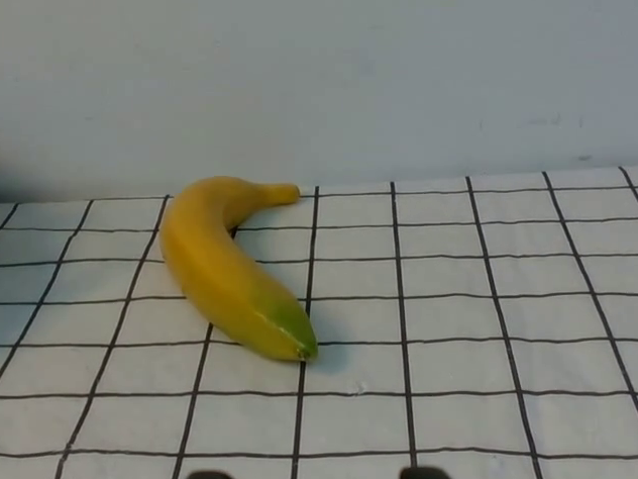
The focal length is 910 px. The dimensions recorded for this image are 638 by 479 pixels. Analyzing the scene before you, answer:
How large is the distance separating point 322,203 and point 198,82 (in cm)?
10.8

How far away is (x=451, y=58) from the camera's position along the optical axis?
563mm

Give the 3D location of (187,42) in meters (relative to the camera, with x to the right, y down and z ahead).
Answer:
(-0.079, -0.117, 0.555)

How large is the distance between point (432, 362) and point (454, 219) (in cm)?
14.6

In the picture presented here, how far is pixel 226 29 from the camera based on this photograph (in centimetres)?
55.0

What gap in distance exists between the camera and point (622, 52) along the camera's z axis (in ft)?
1.85

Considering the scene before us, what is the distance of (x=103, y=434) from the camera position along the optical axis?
397mm

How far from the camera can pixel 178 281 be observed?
1.578 feet

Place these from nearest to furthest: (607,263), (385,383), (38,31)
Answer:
(385,383), (607,263), (38,31)

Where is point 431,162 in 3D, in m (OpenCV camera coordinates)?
(0.073, -0.050, 0.602)

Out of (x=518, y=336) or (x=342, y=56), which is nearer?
(x=518, y=336)

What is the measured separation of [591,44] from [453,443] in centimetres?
28.9

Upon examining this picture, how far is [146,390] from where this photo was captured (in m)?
0.42

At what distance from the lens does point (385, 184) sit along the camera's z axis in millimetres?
606

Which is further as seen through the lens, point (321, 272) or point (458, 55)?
point (458, 55)

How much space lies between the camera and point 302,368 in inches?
17.03

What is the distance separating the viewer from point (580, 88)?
577 millimetres

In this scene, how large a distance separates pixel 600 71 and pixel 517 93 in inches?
1.96

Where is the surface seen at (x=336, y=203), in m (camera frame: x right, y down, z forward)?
(0.011, -0.023, 0.585)

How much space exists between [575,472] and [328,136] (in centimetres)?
29.3

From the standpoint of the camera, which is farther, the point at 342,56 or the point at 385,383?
the point at 342,56

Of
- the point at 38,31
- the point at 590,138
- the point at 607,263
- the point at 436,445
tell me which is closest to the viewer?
the point at 436,445

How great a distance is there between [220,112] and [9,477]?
280mm
